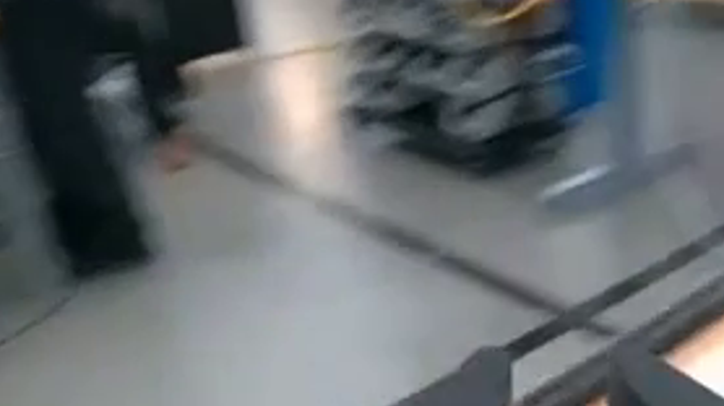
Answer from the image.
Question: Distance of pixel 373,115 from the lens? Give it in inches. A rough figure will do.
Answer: 137

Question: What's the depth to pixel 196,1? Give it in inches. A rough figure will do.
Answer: 161

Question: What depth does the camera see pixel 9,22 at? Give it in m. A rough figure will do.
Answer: 2.47

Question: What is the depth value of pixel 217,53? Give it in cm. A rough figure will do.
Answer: 424

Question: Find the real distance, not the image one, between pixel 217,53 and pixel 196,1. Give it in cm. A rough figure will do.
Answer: 27

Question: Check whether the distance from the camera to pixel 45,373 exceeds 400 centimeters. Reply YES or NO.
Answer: NO

